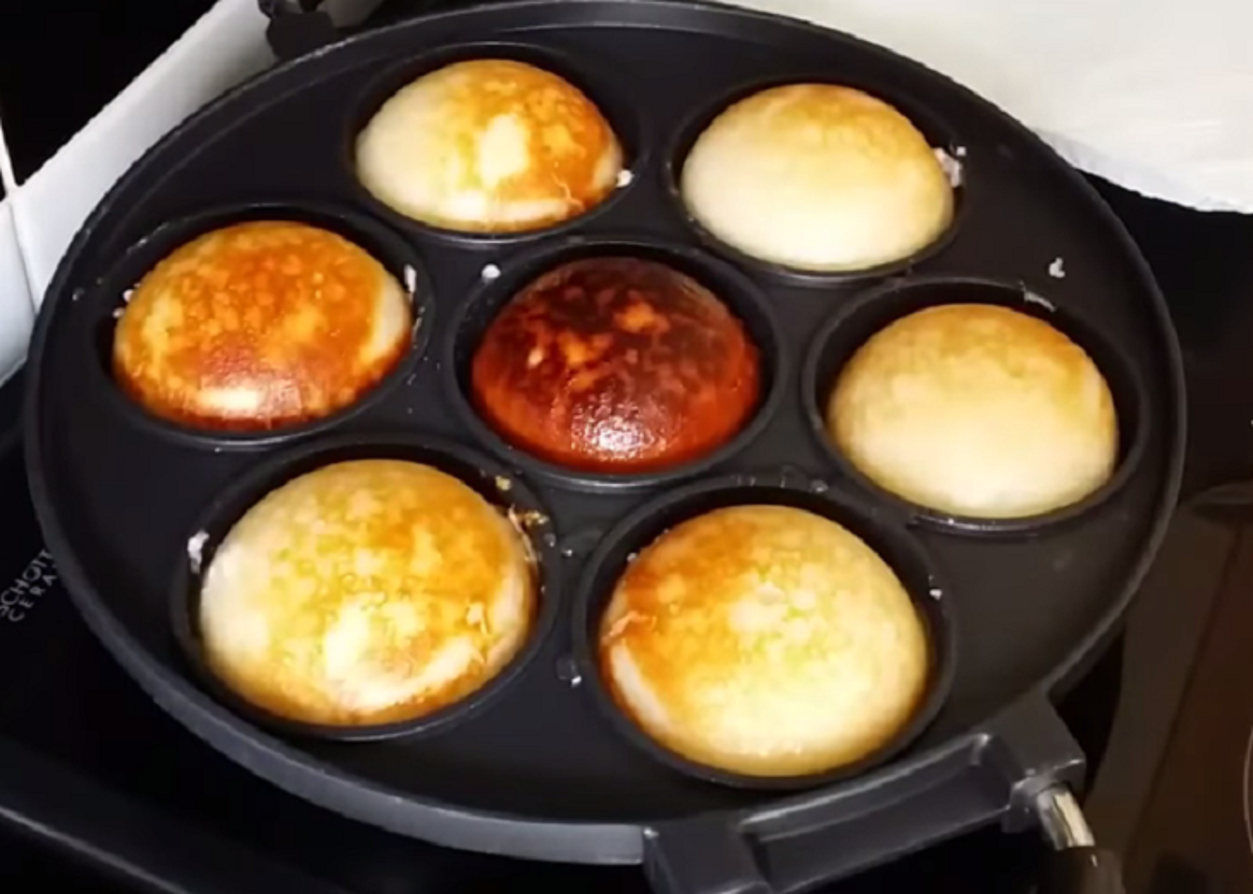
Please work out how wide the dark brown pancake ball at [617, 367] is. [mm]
49 millimeters, roughly.

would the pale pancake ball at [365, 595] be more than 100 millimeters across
nope

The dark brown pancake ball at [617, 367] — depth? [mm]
Somewhere near 444 millimeters.

